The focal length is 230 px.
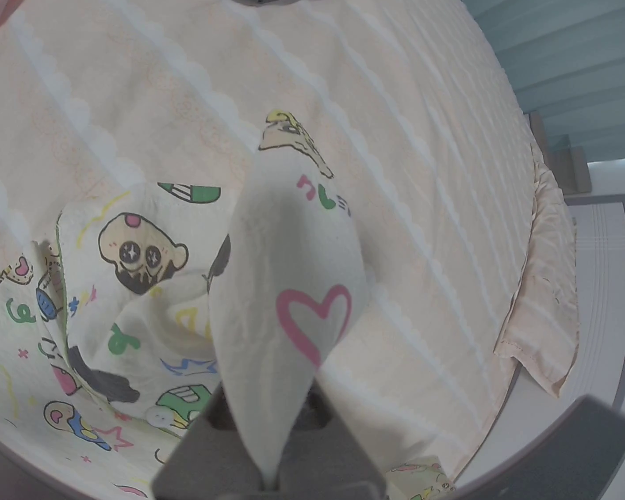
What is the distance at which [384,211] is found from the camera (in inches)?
8.18

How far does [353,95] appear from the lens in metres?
0.183

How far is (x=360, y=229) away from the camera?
19.3cm

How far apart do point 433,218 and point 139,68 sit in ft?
1.004

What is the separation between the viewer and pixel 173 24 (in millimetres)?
98

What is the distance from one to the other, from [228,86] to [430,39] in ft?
1.250

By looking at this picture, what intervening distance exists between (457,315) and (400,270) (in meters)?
0.163

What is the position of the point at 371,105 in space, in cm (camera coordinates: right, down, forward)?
(6.2, -13.5, 19.5)

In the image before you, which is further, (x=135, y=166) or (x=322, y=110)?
(x=322, y=110)

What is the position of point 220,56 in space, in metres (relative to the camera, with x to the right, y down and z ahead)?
(-0.061, -0.139, 0.121)

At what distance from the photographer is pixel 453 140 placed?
28.1 cm

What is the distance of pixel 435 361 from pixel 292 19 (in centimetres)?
42.5

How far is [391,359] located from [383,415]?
0.078 metres

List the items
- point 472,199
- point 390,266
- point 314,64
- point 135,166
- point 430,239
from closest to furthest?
point 135,166 → point 314,64 → point 390,266 → point 430,239 → point 472,199

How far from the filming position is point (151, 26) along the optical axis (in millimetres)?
90

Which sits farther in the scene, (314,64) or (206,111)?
(314,64)

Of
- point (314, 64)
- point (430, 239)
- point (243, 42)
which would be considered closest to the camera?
point (243, 42)

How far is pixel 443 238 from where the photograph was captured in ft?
0.872

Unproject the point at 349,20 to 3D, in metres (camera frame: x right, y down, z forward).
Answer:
(0.054, -0.245, 0.180)

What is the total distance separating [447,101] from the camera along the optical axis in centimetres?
27.8

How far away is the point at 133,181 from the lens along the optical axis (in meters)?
0.103

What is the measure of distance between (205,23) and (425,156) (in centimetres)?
25.3

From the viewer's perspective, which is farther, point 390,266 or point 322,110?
point 390,266
